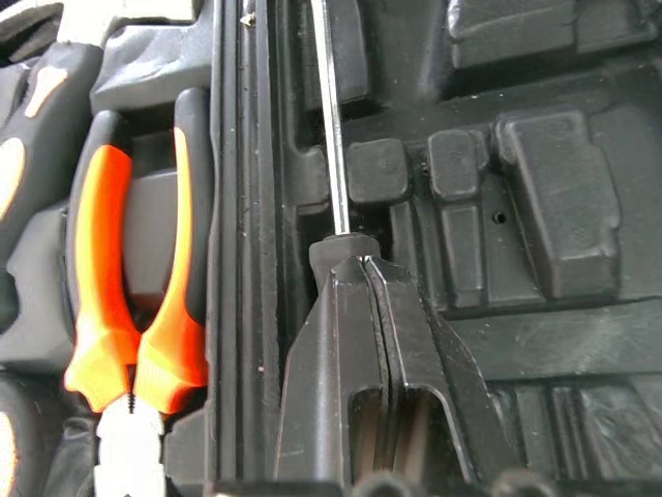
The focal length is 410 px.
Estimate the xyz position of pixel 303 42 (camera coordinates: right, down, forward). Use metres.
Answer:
(-0.009, -0.070, 0.137)

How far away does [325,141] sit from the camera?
0.124 m

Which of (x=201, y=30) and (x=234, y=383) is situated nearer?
(x=234, y=383)

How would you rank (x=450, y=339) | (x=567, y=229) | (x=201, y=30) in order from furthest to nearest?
(x=201, y=30) → (x=567, y=229) → (x=450, y=339)

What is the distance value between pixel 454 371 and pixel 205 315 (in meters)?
0.075

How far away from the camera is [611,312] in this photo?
0.330 feet

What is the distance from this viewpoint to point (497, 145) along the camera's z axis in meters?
0.108

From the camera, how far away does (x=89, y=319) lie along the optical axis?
11.9 centimetres

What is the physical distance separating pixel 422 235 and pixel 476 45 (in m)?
0.060

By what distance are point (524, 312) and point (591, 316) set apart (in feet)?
0.052

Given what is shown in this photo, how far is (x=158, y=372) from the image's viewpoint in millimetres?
109

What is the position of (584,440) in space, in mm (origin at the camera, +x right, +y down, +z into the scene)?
(56, 42, 89)

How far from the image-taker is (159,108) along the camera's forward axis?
14.4cm

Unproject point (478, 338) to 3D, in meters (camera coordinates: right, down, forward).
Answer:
(0.039, 0.023, 0.107)

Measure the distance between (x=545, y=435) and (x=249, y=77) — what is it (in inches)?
4.99

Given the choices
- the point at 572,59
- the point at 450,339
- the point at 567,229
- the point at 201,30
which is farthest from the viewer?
the point at 201,30

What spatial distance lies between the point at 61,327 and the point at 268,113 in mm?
92

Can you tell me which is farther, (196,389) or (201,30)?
(201,30)

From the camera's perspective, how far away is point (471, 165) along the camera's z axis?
0.347ft

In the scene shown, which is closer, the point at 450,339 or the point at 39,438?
the point at 450,339

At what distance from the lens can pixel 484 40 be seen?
11.8 centimetres

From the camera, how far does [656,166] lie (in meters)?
0.107
